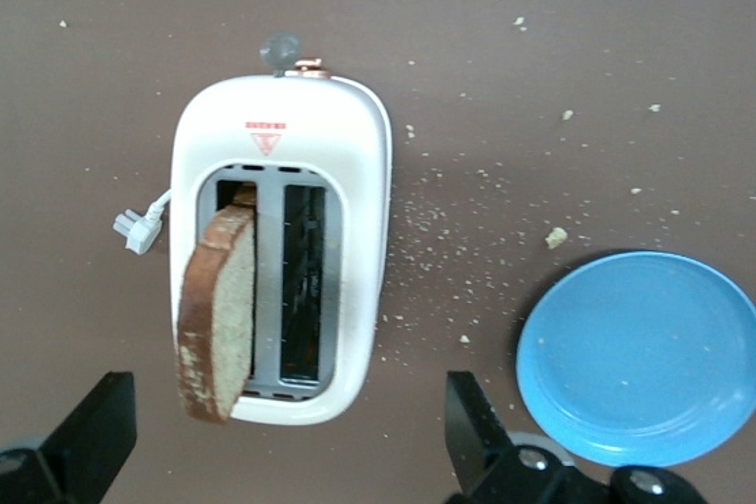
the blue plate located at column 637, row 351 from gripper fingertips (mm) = 416
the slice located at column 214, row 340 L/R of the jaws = left
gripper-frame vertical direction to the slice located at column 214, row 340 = down
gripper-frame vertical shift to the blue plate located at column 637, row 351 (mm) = 110 down
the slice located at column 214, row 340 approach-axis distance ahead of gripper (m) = 0.09
